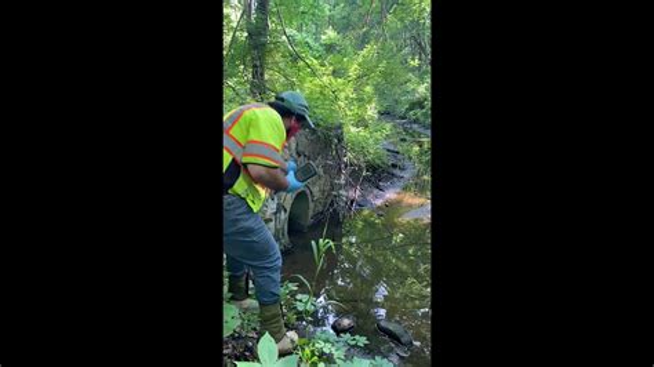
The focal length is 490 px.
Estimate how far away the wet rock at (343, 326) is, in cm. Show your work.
Opposite edges: (331, 324), (355, 324)
True span: about 21.5 cm
Apparent span = 355 - 331 = 24 px
Distance = focal length * true span / apparent span = 490 * 21.5 / 24 = 439.0 cm
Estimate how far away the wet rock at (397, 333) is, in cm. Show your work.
Opposite edges: (378, 321), (412, 345)
True span: about 36.1 cm
Apparent span = sqrt((412 - 378)^2 + (345 - 321)^2) = 42 px
Distance = focal length * true span / apparent span = 490 * 36.1 / 42 = 421.2 cm
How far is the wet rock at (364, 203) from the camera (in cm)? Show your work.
Opposite edges: (355, 203), (373, 203)
True span: about 34.3 cm
Apparent span = 373 - 355 = 18 px
Distance = focal length * true span / apparent span = 490 * 34.3 / 18 = 933.7 cm
